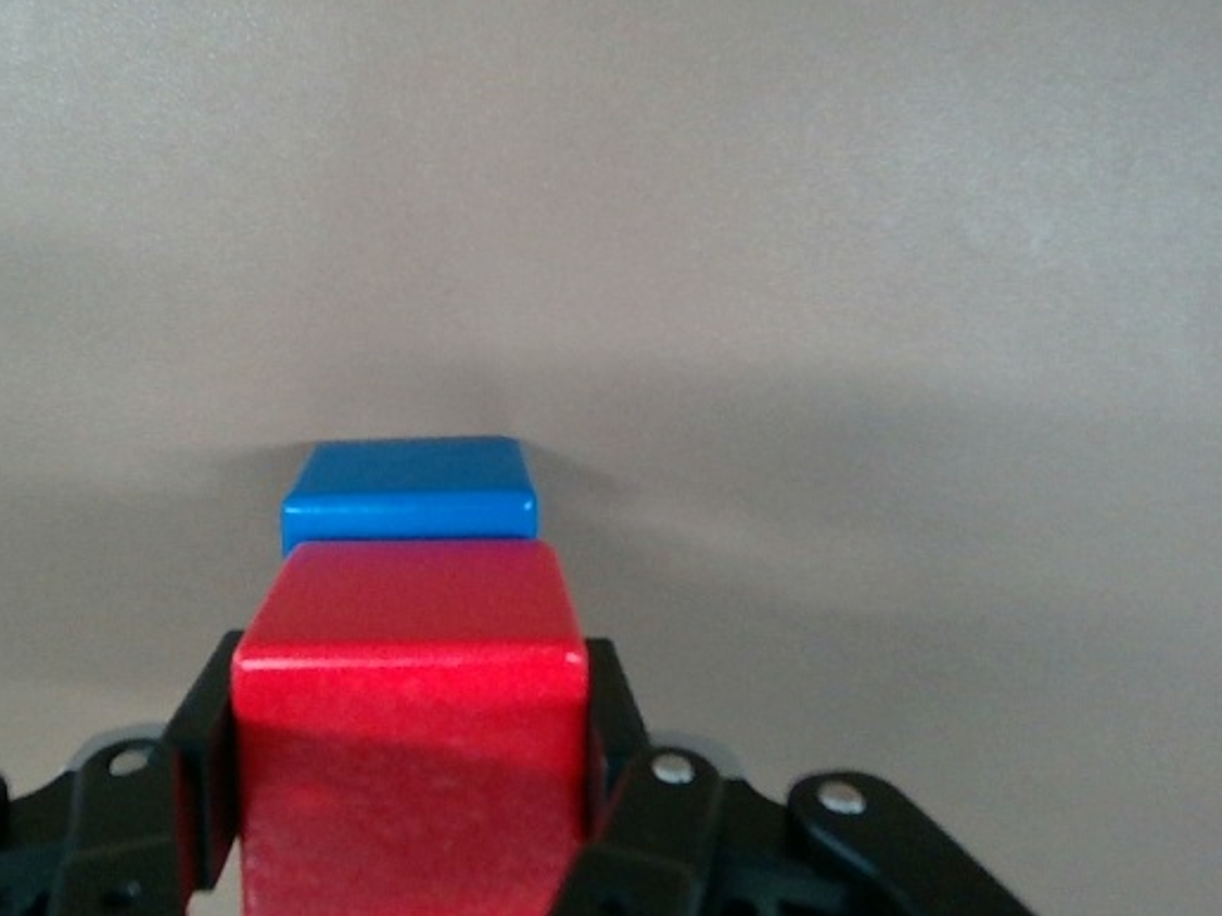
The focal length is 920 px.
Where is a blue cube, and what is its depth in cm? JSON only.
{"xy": [406, 490], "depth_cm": 18.0}
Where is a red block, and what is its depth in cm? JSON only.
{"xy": [411, 708], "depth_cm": 13.0}
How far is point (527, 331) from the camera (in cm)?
21.7
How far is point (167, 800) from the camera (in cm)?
11.1
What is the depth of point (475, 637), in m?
0.13
